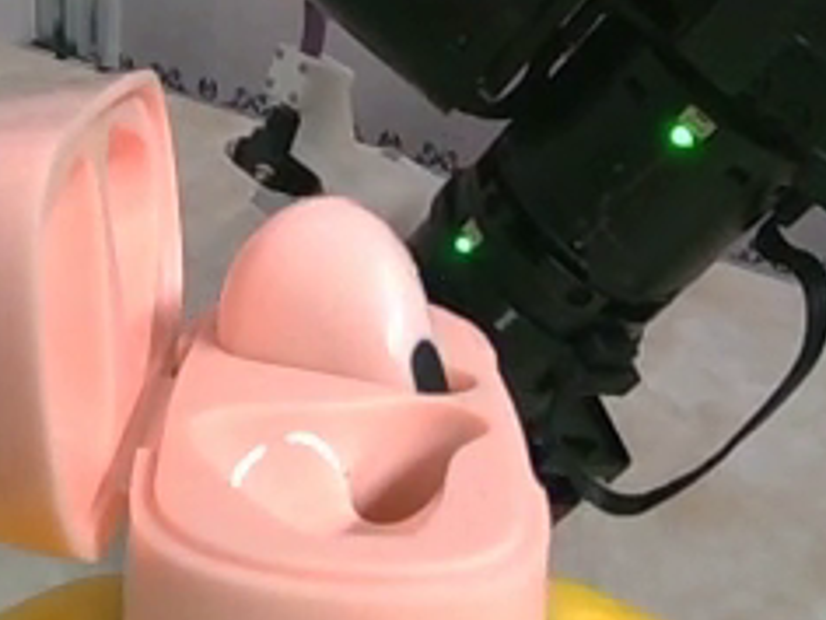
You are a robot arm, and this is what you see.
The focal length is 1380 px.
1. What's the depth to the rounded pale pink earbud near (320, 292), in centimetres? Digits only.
8.2
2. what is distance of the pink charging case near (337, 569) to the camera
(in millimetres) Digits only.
58
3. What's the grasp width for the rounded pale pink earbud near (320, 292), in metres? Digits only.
0.012
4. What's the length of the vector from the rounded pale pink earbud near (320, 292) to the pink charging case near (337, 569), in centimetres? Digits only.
2.7
